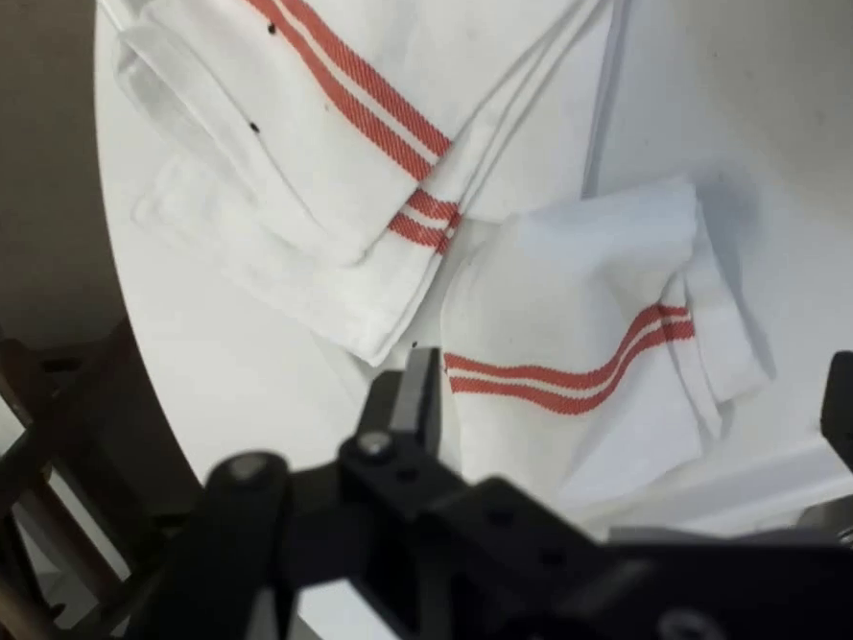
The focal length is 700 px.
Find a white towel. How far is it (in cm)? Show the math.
Pixel: (341, 70)
Endpoints: (139, 107), (595, 107)
Size in the image = 595 - 139 = 456 px
Physical size ~ 20.2 cm
Distance = focal length * physical size / size in the image = 700 * 20.2 / 456 = 31.0 cm
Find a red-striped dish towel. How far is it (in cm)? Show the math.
Pixel: (631, 384)
Endpoints: (559, 206), (630, 491)
Size in the image = sqrt((630 - 559)**2 + (491 - 206)**2) = 294 px
Physical size ~ 15.3 cm
Distance = focal length * physical size / size in the image = 700 * 15.3 / 294 = 36.4 cm
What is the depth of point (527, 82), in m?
0.315
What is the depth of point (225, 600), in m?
0.081
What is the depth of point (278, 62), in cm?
32.6
